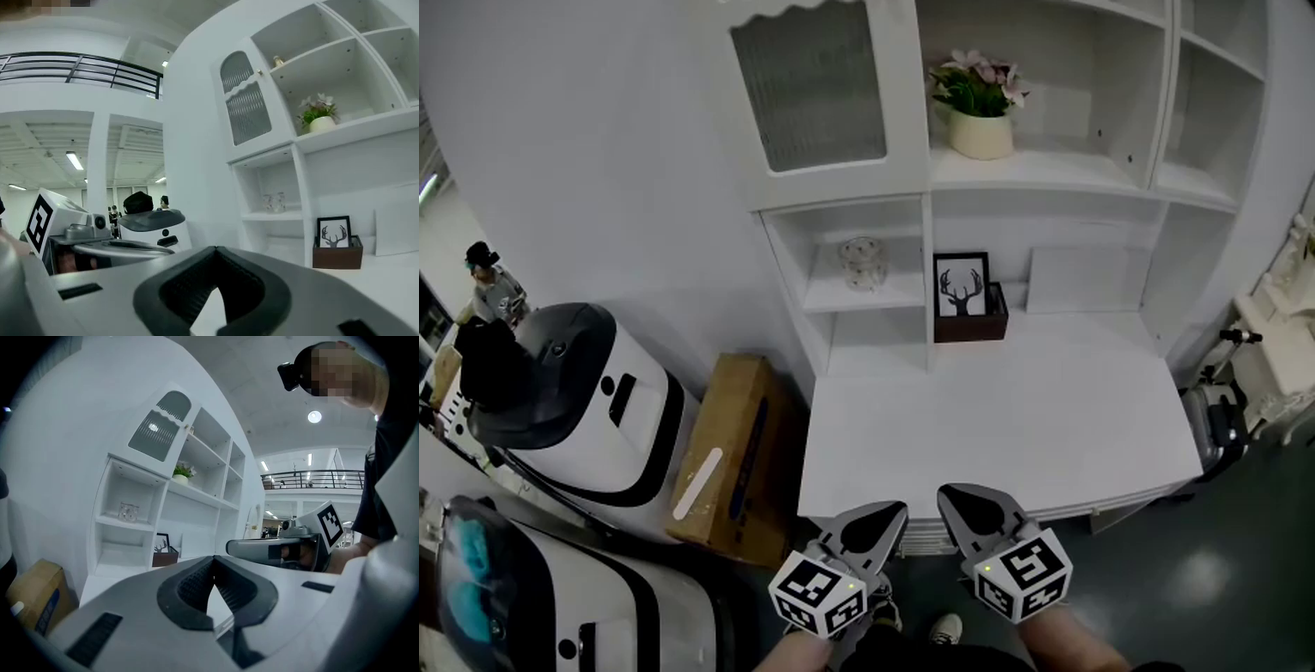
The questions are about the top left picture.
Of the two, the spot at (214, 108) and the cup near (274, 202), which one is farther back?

The spot at (214, 108).

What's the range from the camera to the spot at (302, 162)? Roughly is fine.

42 centimetres.

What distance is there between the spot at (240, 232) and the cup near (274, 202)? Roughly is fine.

21 centimetres.

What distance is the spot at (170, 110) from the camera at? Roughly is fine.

180 centimetres.

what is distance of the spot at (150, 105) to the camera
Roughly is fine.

191 centimetres.

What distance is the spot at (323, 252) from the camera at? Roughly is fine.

33 centimetres.

